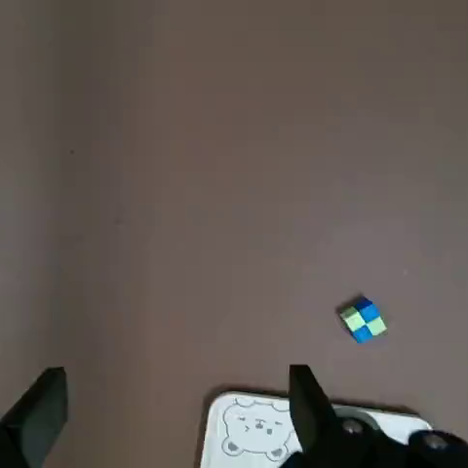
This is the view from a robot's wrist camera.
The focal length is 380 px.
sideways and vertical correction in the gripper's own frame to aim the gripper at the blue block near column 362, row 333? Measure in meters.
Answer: Right 0.210 meters, then down 0.106 meters
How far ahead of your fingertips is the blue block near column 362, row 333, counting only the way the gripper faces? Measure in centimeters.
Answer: 31.0 centimeters
